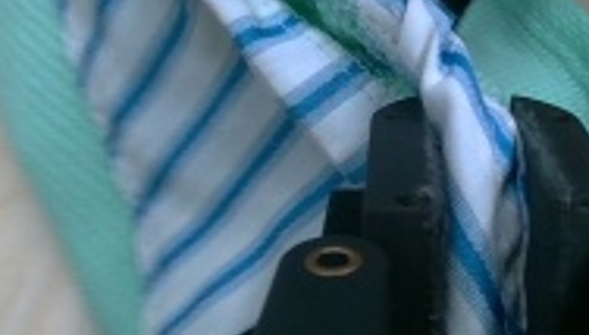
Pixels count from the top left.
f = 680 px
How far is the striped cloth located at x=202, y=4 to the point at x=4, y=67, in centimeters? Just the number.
10.4
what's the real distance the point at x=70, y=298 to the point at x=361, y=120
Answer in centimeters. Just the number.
9.9
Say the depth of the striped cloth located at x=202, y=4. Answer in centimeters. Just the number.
10.0
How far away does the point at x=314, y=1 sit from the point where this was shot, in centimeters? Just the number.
9.9
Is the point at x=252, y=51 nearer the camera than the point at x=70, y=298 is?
yes
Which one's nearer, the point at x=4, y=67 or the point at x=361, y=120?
point at x=361, y=120
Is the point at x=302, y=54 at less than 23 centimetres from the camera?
yes
